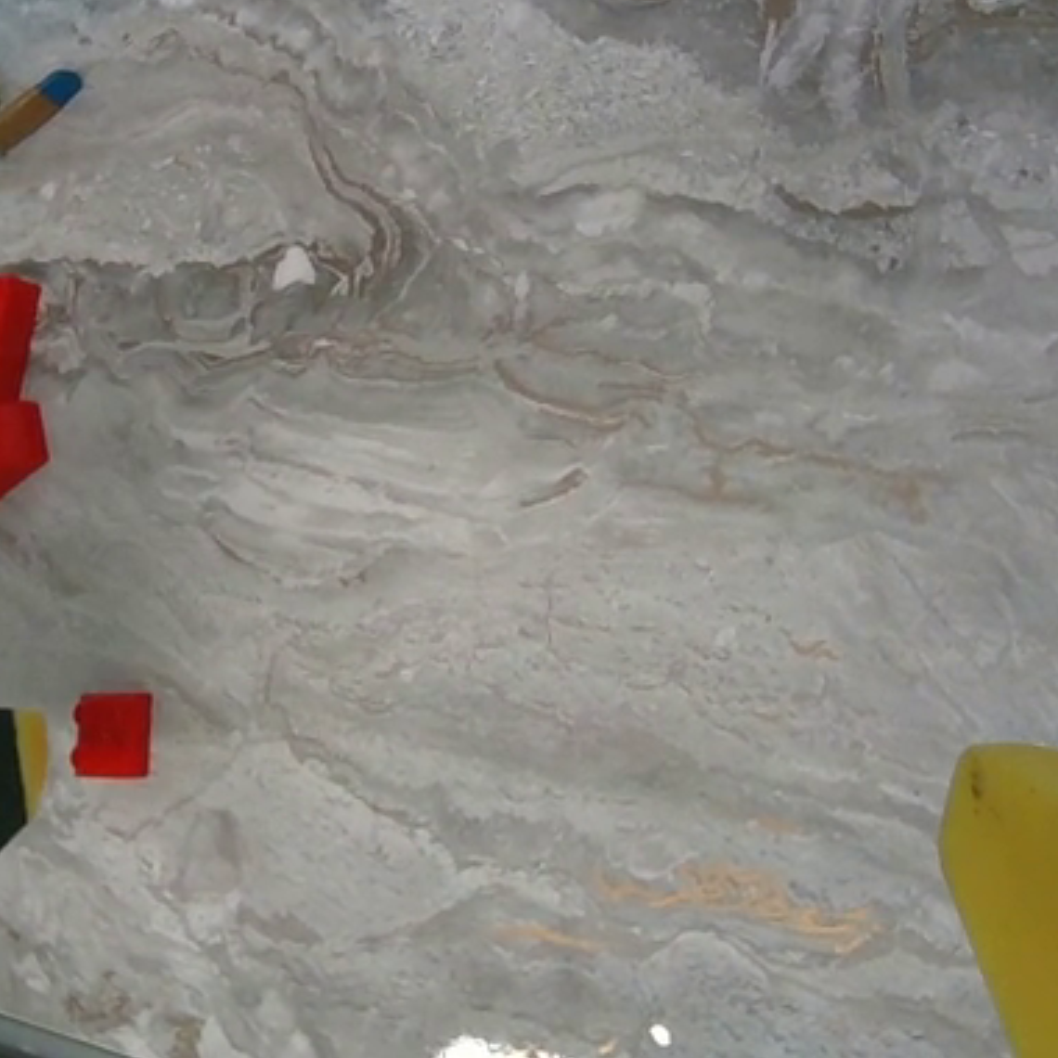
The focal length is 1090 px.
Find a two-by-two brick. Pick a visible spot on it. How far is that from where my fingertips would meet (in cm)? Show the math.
Where the fingertips would meet: pixel (414, 808), depth ≈ 9.3 cm
Two-by-two brick: pixel (112, 733), depth ≈ 41.5 cm
Forward = object depth − fingertip depth = 41.5 − 9.3 = 32.2 cm
Right of the fingertips ≈ -11.2 cm
Down from the fingertips ≈ 9.3 cm
Total distance = √(forward² + right² + down²) = √(32.2² + (-11.2)² + 9.3²) = 35.3 cm
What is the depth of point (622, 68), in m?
0.37
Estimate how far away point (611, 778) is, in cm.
31.2
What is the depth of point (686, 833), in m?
0.30
